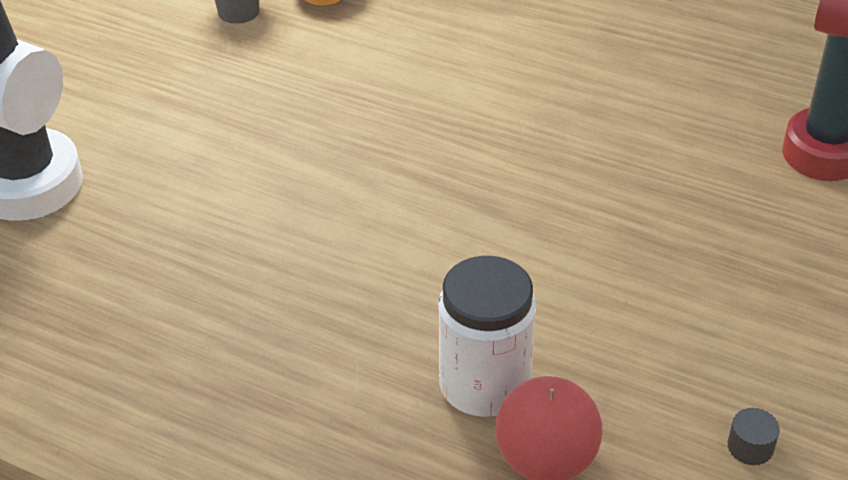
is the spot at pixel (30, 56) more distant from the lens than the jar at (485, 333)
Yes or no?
Yes
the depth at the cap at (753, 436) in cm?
100.0
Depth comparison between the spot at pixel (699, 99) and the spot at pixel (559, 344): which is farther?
spot at pixel (699, 99)
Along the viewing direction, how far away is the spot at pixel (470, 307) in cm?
97.5
